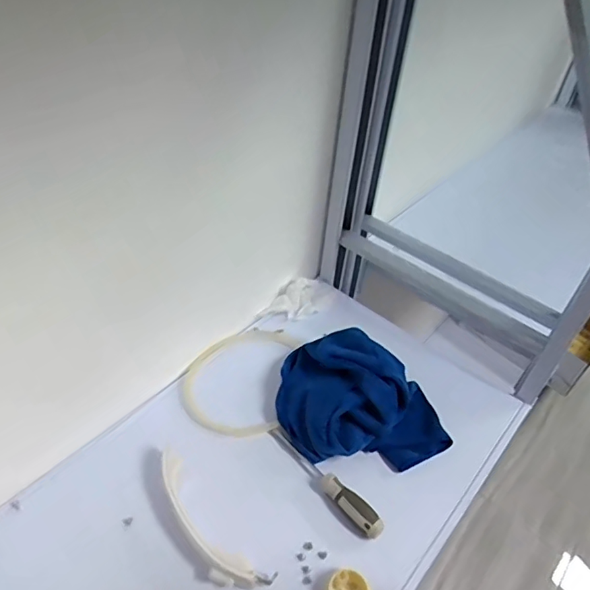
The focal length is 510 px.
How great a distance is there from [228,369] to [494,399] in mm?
414

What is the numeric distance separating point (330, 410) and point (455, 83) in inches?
22.16

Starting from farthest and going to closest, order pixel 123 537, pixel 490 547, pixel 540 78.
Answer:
pixel 490 547
pixel 540 78
pixel 123 537

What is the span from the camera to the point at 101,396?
0.78 m

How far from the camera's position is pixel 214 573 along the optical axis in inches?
21.12

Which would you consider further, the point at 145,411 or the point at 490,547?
the point at 490,547

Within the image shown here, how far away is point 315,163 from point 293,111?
95 millimetres

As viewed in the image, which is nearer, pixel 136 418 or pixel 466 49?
pixel 136 418

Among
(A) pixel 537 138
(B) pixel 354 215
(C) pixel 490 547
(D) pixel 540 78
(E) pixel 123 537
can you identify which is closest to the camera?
(E) pixel 123 537

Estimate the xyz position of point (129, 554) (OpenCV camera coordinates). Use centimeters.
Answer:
(-18.1, 28.5, 56.1)

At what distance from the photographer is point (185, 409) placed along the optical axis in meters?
0.70

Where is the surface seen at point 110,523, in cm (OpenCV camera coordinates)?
(-20.9, 25.9, 58.0)

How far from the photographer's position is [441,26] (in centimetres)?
78.2

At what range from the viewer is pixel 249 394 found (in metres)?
0.74

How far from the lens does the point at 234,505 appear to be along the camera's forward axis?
661 millimetres

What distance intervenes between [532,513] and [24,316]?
5.237 feet

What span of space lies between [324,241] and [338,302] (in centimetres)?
10.8

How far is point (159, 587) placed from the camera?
54.1 centimetres

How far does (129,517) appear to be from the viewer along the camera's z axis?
58.7cm

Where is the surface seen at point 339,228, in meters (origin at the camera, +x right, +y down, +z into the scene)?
(0.076, -0.114, 0.871)

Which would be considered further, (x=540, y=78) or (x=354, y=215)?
(x=354, y=215)

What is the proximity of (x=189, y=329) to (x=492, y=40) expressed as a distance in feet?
1.97

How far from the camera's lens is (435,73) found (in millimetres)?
853
